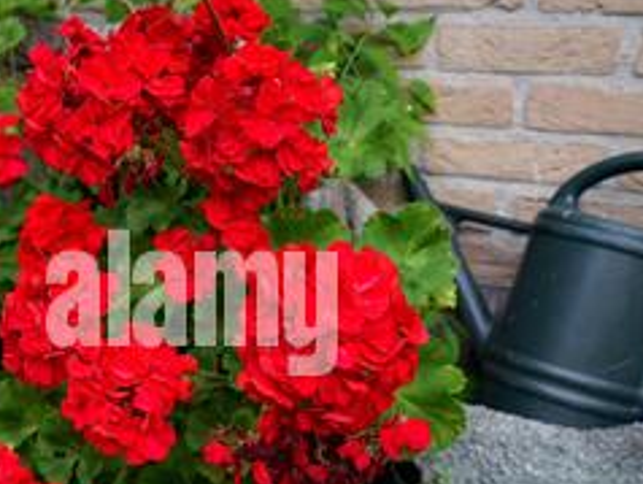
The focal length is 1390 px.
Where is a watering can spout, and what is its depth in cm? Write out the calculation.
Pixel: (466, 277)
Edges: (414, 168), (487, 339)
Span in the image = √((487 - 414)² + (339 - 168)²) = 186 px
Actual span ≈ 18.0 cm
Distance from the camera = focal length · actual span / span in the image = 1390 · 18.0 / 186 = 134.5 cm
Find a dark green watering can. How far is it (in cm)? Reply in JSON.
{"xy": [601, 304], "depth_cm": 126.1}
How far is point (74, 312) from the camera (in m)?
1.019
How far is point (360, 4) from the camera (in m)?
1.412
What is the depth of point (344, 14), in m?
1.432
